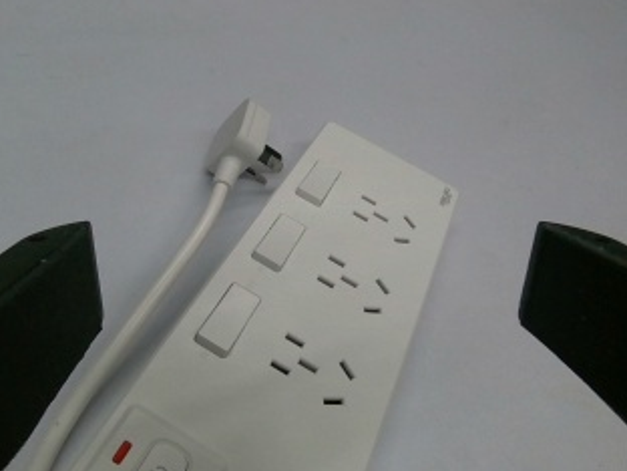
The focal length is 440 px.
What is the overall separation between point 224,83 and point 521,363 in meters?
0.23

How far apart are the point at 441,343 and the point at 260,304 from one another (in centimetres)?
9.7

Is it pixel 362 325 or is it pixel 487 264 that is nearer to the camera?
pixel 362 325

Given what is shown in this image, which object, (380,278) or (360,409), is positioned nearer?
(360,409)

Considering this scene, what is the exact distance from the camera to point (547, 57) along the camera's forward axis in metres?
0.42

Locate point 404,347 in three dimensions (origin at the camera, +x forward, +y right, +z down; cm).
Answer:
(18.3, 3.7, 4.6)

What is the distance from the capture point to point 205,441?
0.460 feet

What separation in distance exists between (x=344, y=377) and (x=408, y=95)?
0.23m

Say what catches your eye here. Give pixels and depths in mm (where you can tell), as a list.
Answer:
- cable (147, 306)
- strip (328, 325): 178 mm

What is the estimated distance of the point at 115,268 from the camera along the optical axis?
190mm

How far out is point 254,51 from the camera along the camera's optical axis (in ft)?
0.98

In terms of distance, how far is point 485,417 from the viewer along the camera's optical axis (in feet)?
0.67

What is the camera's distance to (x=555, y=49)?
43.8 centimetres

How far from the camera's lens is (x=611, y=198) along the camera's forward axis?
32.7 centimetres

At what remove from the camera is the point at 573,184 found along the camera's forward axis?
0.32 meters

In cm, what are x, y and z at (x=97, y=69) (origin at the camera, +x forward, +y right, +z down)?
(24.9, -12.8, -9.9)

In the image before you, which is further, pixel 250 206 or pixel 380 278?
pixel 250 206

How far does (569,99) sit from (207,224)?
1.153 feet
